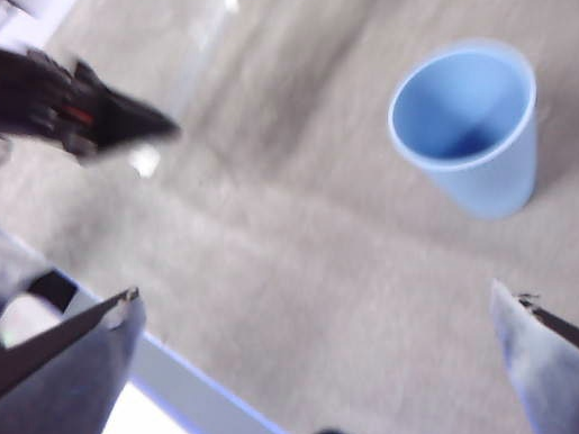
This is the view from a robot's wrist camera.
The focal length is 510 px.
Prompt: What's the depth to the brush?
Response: I can't tell, because I don't see any brush.

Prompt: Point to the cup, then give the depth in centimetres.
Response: (468, 126), 34.3 cm

